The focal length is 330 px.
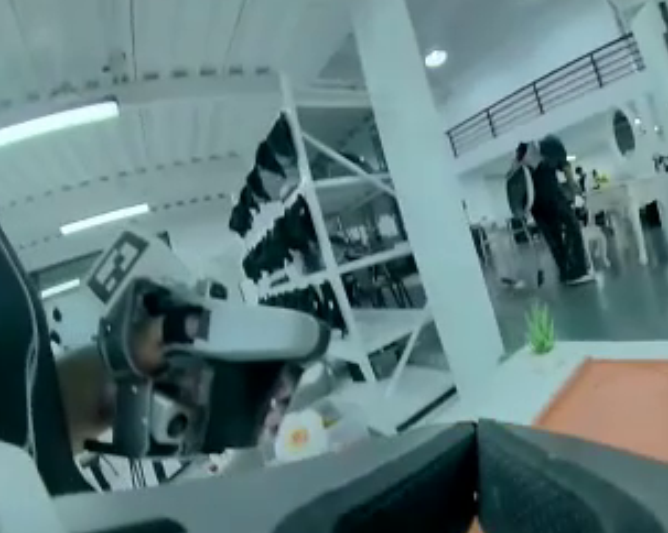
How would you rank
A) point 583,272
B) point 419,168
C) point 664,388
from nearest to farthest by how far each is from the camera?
point 664,388
point 419,168
point 583,272

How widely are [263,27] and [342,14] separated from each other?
65.7 centimetres

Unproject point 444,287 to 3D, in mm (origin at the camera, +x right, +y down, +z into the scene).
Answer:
(531, 107, 1589)

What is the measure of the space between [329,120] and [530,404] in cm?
181.7

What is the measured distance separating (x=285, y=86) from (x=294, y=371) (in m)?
1.61

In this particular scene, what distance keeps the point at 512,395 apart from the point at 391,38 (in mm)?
1783

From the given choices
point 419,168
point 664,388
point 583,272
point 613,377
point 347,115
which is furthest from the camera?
point 583,272

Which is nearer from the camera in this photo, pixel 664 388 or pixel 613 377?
pixel 664 388

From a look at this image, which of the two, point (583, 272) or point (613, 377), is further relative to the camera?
point (583, 272)

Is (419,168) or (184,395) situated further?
(419,168)

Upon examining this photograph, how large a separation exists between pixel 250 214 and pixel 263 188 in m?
0.49

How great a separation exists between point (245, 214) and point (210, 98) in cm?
96.6

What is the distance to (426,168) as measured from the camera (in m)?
1.57

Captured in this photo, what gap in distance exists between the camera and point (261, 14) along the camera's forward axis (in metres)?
2.11

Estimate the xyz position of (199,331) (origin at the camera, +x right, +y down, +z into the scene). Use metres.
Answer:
(-0.089, 0.041, 0.228)

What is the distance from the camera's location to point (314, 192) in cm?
158.1

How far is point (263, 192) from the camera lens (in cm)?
224.0

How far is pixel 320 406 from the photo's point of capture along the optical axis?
2.10 m

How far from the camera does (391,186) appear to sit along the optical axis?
5.811ft

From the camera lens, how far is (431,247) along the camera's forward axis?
1605mm

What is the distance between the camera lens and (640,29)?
5.558 ft

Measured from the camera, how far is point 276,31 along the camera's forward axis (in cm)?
232.3

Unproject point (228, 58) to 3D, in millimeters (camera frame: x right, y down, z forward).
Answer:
(-936, -1581, 2526)
